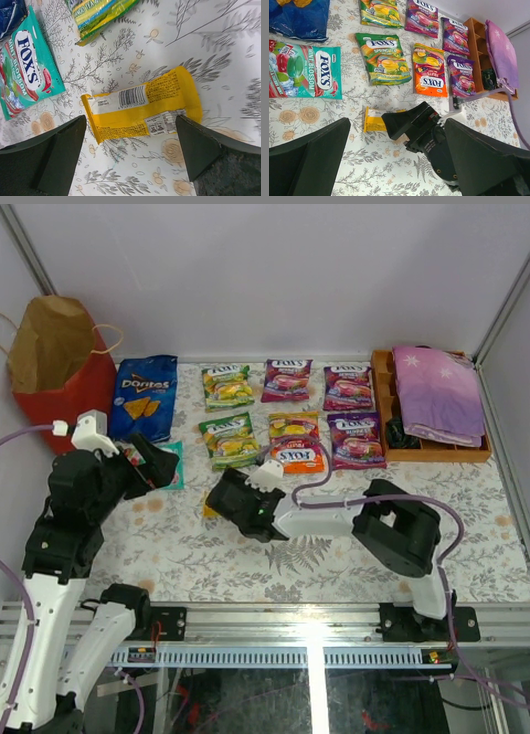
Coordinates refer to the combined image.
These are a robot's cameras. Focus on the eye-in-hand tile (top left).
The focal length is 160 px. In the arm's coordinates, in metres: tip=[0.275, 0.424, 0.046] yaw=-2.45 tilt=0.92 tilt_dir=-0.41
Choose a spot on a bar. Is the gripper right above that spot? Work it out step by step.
Bar: pixel (142, 108)
Where the gripper would land: (137, 117)
Error right in the image ~ 0.005 m
Error up in the image ~ 0.010 m
Image right, in the arm's axes = (cos(yaw), sin(yaw)) = (cos(-2.45), sin(-2.45)) = (-0.770, -0.638)
Image up, in the arm's axes = (-sin(yaw), cos(yaw)) = (0.638, -0.770)
Move = error right * image right + error up * image up = 0.005 * (-0.770, -0.638) + 0.010 * (0.638, -0.770) = (0.003, -0.011) m
New position = tip + move = (0.275, 0.424) + (0.003, -0.011) = (0.278, 0.413) m
Distance to move = sqrt(0.003**2 + (-0.011)**2) = 0.011 m
Lined up (within 0.02 m)? 0.011 < 0.02, so yes
